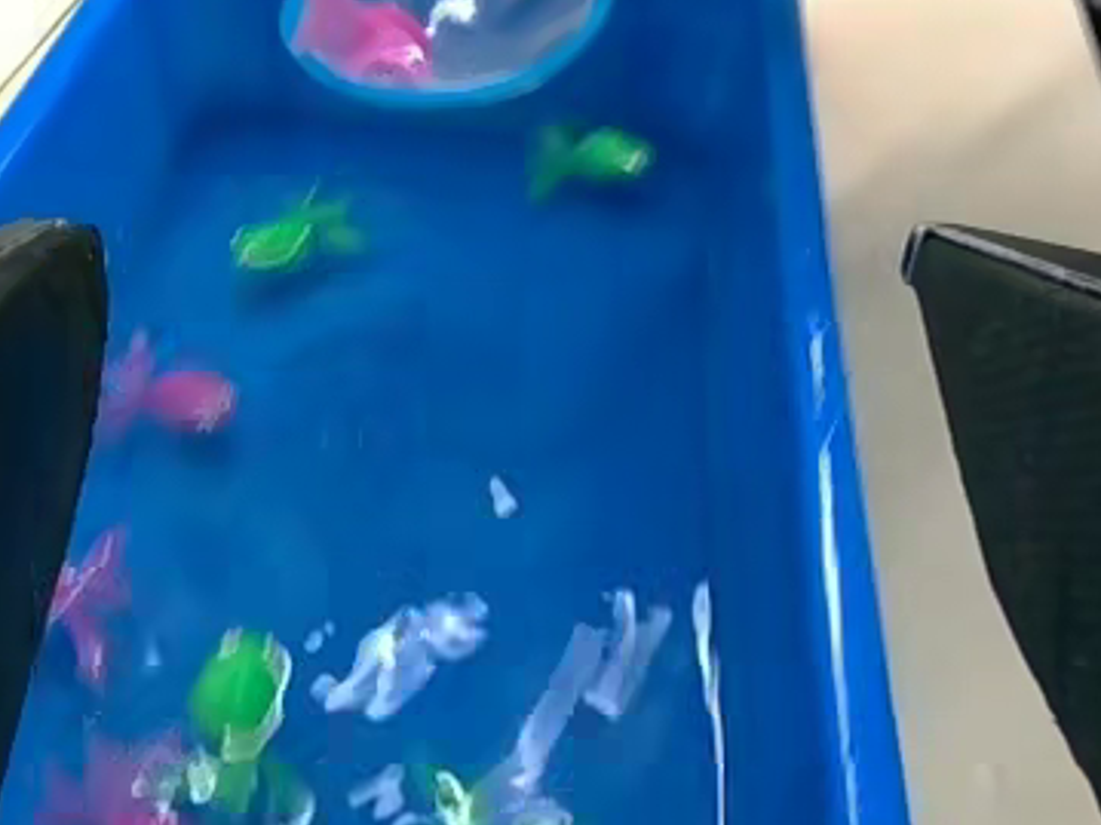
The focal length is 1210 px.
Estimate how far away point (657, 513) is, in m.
0.275
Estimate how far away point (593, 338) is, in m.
0.318
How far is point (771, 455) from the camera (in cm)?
22.5
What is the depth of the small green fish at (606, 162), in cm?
36.6
